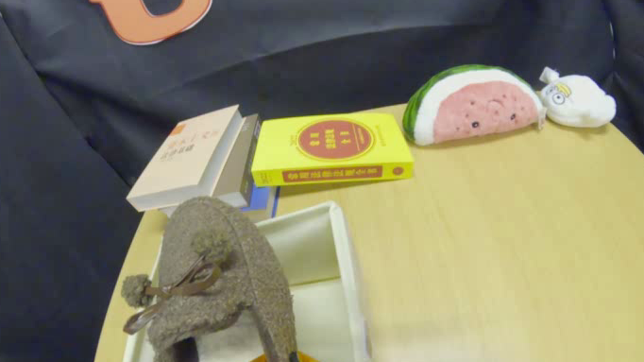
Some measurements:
The depth of the point at (x=64, y=318) is 20.7 inches.
Straight-line distance, the point at (x=226, y=75) to the white box at pixel (x=349, y=271): 28.2 inches.
The point at (x=64, y=318) lies at a distance from the point at (x=512, y=193) of about 43.5 inches.
The distance separating the point at (x=97, y=178) and the point at (x=516, y=108) is roughly 43.7 inches.
The 3D distance between the point at (x=40, y=244) and the point at (x=241, y=73) comes to 30.1 inches.
Judging by eye, the white box at pixel (x=349, y=271) is 8.3 inches from the camera.
The point at (x=516, y=108) appears at a camera distance of 19.4 inches.
Between the point at (x=97, y=178) and the point at (x=512, y=193), the greater distance from the camera belongs to the point at (x=97, y=178).
